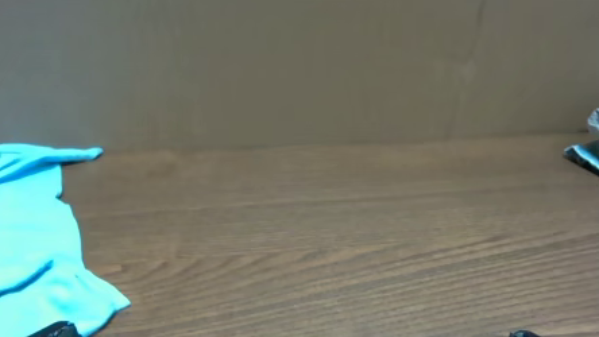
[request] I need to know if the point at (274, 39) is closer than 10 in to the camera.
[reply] no
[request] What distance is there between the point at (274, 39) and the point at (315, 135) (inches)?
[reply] 5.8 in
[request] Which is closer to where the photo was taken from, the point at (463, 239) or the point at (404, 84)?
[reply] the point at (463, 239)
